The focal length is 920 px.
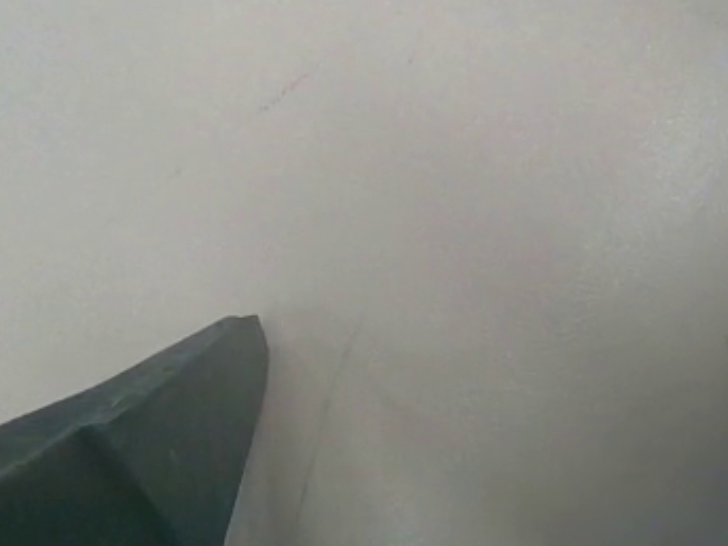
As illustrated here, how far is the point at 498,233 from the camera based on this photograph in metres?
0.153

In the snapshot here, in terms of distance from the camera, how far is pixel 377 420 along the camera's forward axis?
0.159 meters

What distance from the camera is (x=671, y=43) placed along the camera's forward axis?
0.146 m

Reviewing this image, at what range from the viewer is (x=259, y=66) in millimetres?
165

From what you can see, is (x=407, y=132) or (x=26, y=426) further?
(x=407, y=132)

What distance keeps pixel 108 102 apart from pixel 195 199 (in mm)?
25

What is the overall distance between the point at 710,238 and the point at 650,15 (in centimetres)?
3.9

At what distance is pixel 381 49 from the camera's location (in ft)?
0.522

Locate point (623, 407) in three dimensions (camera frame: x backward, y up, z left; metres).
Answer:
(-0.152, -0.023, -0.044)

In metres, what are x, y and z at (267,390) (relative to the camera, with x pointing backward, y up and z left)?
(-0.163, -0.020, 0.016)

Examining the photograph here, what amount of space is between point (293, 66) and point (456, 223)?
0.132 ft

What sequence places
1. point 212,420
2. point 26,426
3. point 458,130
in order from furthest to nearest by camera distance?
point 458,130
point 212,420
point 26,426

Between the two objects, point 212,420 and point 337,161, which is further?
point 337,161

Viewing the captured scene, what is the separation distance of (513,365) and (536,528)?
2.8 centimetres

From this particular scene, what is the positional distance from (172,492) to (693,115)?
97 millimetres

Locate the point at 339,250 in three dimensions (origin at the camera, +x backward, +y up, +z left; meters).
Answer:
(-0.160, 0.004, 0.004)

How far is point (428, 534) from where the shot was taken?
0.519ft

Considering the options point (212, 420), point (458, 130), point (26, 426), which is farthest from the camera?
point (458, 130)

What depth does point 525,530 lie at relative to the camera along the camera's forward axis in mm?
157

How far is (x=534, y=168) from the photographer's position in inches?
5.98

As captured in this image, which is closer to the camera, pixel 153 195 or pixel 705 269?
pixel 705 269

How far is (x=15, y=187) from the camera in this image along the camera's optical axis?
175 millimetres

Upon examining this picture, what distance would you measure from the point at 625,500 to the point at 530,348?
0.103 feet
